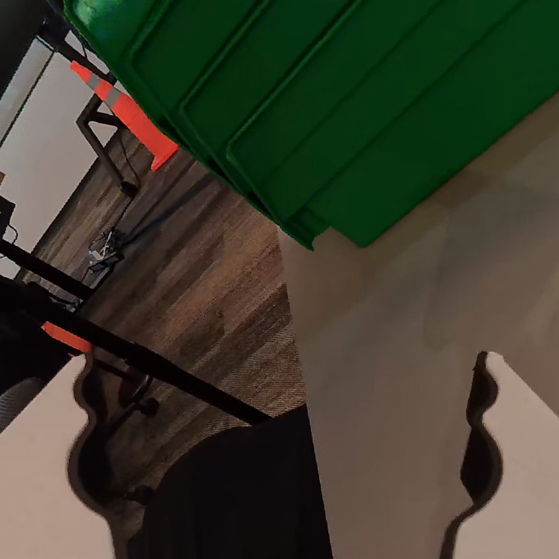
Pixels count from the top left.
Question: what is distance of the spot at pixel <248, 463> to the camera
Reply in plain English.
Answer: I'd estimate 32.2 centimetres.

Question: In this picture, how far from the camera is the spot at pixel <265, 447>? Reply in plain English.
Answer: Roughly 32.8 centimetres.

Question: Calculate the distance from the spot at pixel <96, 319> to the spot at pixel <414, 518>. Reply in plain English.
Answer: About 317.3 centimetres.

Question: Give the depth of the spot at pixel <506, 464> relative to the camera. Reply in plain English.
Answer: Close to 8.6 centimetres.

